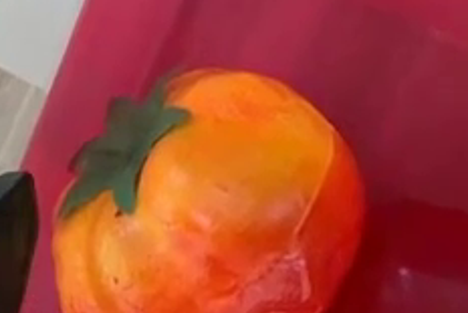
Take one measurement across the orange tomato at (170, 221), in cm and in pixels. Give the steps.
Physical size ~ 6.3 cm
Edge pixels: (68, 187), (342, 278)
Size in the image = sqrt((342 - 68)**2 + (278 - 187)**2) = 289 px
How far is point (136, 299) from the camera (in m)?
0.132
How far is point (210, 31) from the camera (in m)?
0.206
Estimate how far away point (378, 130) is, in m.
0.205
